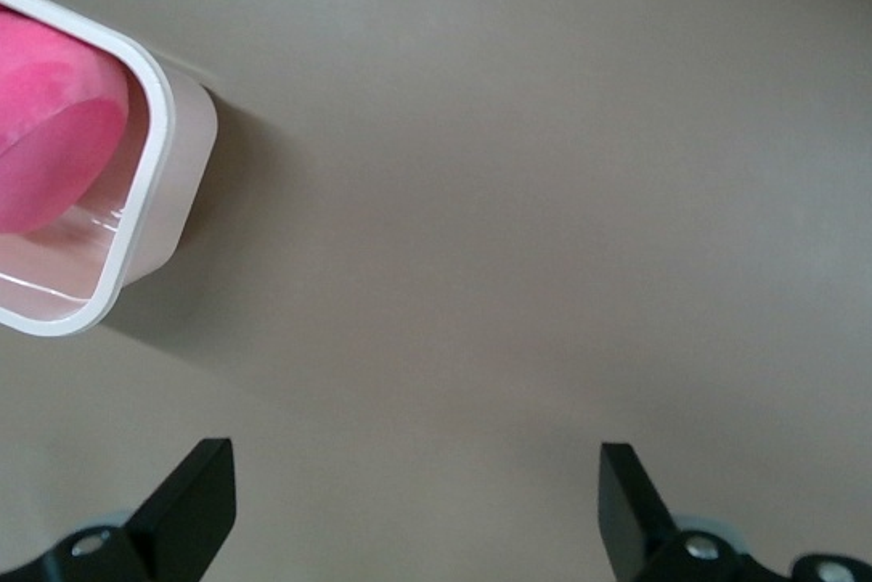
Q: Is the plush toy left or right of the gripper, and by how much? Measure in mm. Return JSON. Use signs: + is right.
A: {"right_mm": -299}
Q: How far should I advance the hand so its fingertips are level with the plush toy? Measure in mm. Return JSON.
A: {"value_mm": 306}
Q: Homework: given the wrist camera view, must the robot's hand move up or down to point directly at the plush toy? Return JSON.
A: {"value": "up"}
